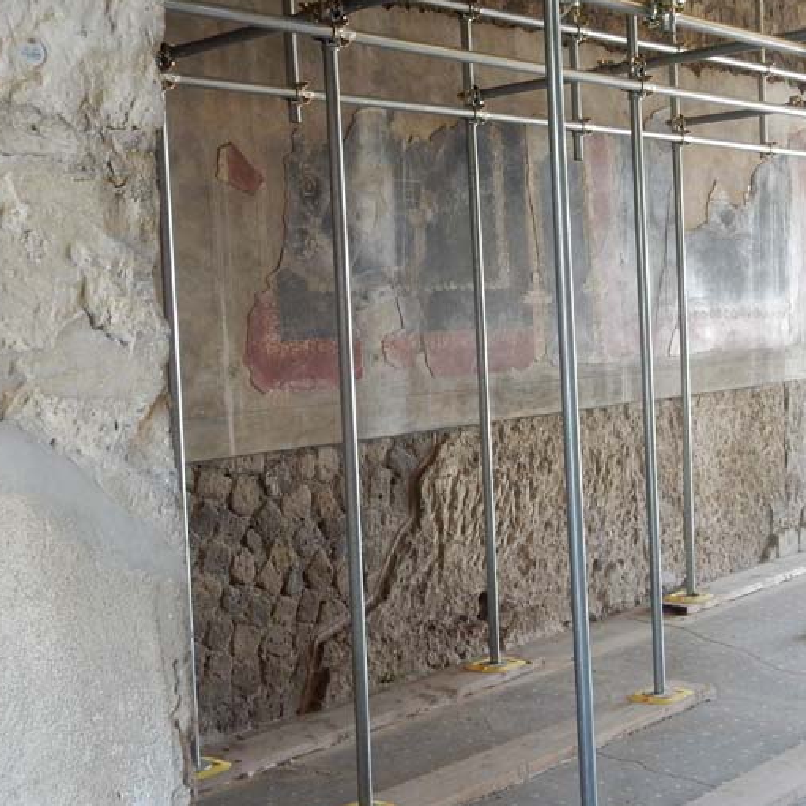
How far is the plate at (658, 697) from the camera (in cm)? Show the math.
Endpoints: (629, 701), (695, 692)
True size ≈ 28.2 cm
Apparent size = √((695 - 629)² + (701 - 692)²) = 67 px
Focal length ≈ 1400 px
Depth = focal length · true size / apparent size = 1400 · 28.2 / 67 = 589.3 cm
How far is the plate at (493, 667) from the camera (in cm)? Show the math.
Endpoints: (463, 670), (532, 663)
True size ≈ 34.2 cm
Apparent size = √((532 - 463)² + (670 - 663)²) = 69 px
Depth = focal length · true size / apparent size = 1400 · 34.2 / 69 = 693.9 cm
